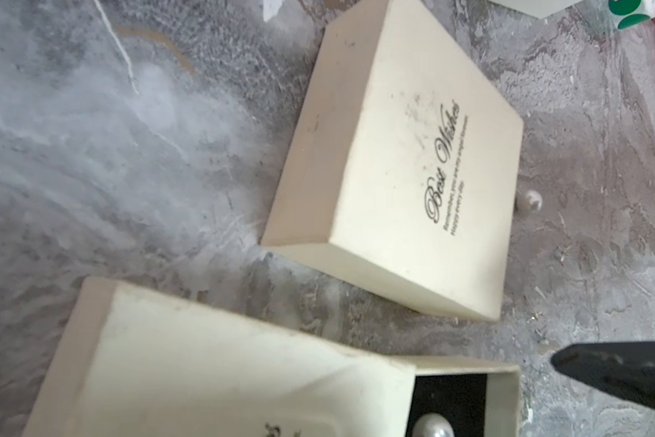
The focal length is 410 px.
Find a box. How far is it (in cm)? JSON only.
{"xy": [391, 212], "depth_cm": 11.2}
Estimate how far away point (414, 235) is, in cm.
11.8
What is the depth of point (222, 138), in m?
0.117
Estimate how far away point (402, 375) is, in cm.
10.9
